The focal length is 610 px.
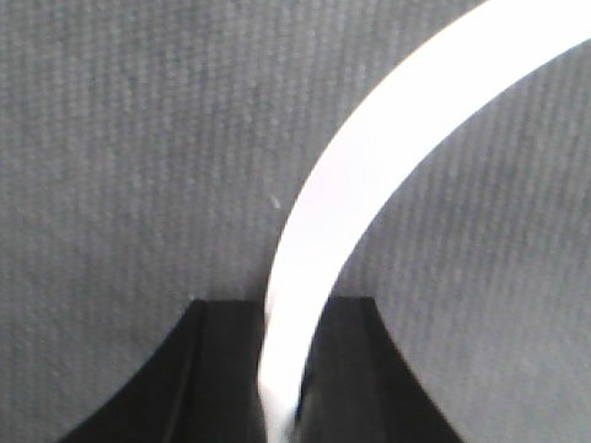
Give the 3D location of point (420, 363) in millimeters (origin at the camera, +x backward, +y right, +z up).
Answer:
(-119, 24, -27)

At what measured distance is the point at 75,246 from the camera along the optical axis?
0.109 m

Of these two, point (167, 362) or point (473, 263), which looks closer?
point (167, 362)

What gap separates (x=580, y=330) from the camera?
4.66 inches

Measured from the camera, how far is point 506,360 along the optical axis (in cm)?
12.0

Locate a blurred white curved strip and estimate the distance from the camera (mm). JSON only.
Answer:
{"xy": [409, 97], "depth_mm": 96}

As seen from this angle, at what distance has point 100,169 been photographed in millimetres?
104

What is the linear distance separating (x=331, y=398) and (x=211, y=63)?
5.5cm

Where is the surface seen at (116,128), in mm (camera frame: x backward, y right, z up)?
(-102, -31, 16)

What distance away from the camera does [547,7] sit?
0.300 ft

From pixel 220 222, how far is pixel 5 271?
0.040 meters

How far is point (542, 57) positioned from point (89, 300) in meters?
0.088

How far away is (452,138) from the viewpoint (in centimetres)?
10.6

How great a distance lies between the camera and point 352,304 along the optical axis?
107mm

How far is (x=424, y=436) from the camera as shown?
7.8cm

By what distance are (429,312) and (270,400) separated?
0.113 ft
